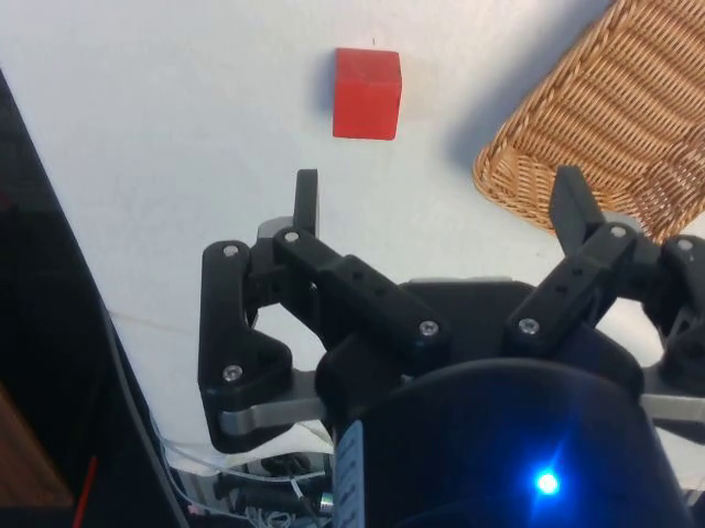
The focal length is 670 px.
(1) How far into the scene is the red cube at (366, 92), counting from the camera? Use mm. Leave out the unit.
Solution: 494
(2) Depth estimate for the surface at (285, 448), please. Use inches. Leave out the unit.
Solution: 36.4
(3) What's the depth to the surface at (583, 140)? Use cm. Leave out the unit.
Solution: 56.5
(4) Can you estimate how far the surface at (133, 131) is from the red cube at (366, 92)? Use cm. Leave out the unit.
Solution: 21.3
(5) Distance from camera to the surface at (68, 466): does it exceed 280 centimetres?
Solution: No
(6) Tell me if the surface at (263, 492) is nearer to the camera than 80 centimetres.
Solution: No
